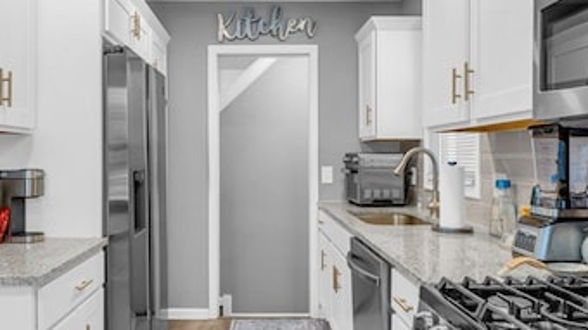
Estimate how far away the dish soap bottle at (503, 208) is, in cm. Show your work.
Edges: (505, 177), (502, 239)
True size ~ 26.8 cm
Size in pixels = sqrt((505 - 502)**2 + (239 - 177)**2) = 62 px
Focal length ~ 570 px
Distance from the camera = focal length * true size / size in pixels = 570 * 26.8 / 62 = 246.4 cm
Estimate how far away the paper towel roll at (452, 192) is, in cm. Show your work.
Edges: (453, 162), (452, 231)
True size ~ 31.9 cm
Size in pixels = sqrt((453 - 452)**2 + (231 - 162)**2) = 69 px
Distance from the camera = focal length * true size / size in pixels = 570 * 31.9 / 69 = 263.5 cm
